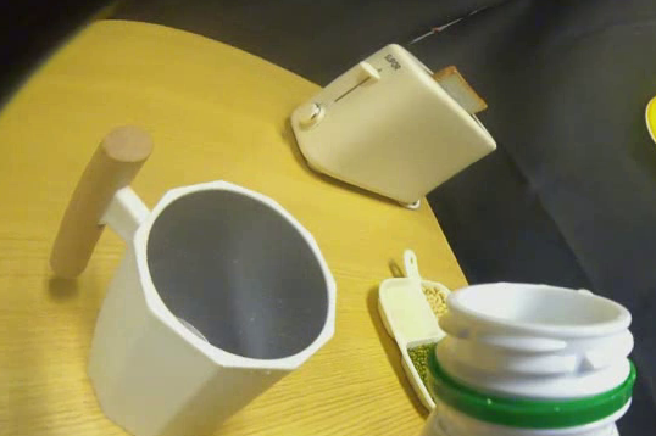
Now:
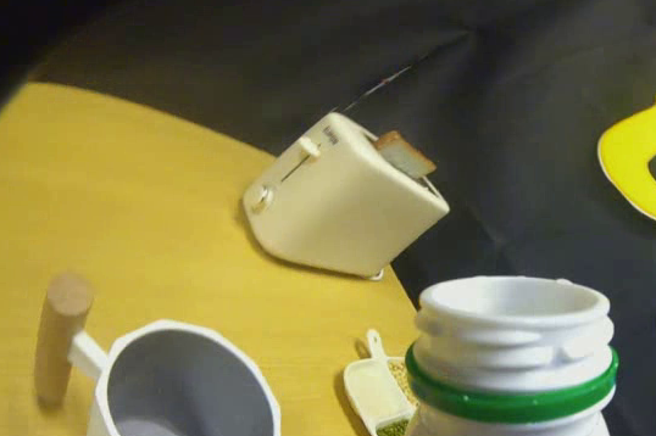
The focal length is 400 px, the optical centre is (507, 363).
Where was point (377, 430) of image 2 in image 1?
[407, 350]
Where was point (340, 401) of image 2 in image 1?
[372, 317]
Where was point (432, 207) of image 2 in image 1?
[481, 142]
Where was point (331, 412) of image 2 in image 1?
[361, 326]
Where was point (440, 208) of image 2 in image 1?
[488, 144]
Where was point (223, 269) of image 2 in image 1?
[265, 177]
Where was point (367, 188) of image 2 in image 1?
[422, 114]
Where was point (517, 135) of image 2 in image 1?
[568, 90]
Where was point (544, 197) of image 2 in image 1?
[589, 151]
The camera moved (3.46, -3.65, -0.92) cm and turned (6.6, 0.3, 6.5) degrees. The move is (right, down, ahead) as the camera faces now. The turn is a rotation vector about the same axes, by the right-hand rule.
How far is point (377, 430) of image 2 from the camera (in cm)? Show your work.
Same point in image 1: (407, 350)
Lens distortion: too large to triangulate
Depth by eye ~ 37.5 cm
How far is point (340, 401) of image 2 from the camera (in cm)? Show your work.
Same point in image 1: (372, 317)
Lens distortion: too large to triangulate
Depth by eye ~ 38.0 cm
